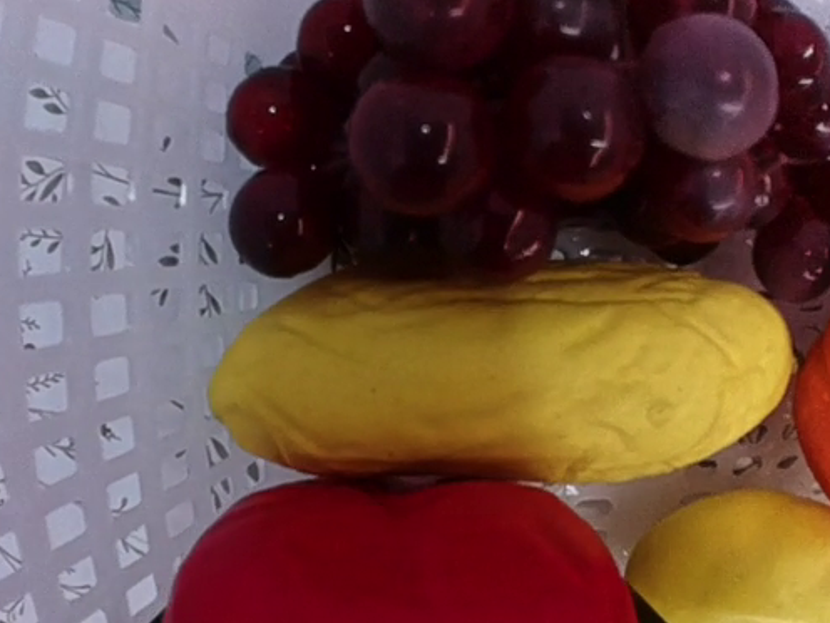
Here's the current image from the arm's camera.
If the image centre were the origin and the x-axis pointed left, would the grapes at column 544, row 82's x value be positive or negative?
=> Negative.
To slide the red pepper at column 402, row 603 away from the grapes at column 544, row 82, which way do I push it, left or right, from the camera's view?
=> Left.
